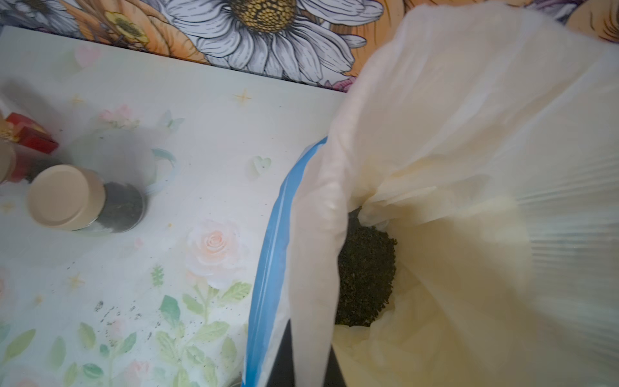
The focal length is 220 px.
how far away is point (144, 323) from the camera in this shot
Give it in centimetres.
Roughly 36.6 centimetres from the viewpoint.

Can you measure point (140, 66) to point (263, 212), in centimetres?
My estimate is 37.8 centimetres.

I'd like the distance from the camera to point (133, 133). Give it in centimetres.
I'd say 41.9 centimetres.

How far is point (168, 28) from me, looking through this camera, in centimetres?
38.6 centimetres from the camera.

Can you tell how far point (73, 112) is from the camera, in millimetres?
Estimated at 423 millimetres.

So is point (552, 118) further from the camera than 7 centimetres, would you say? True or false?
true

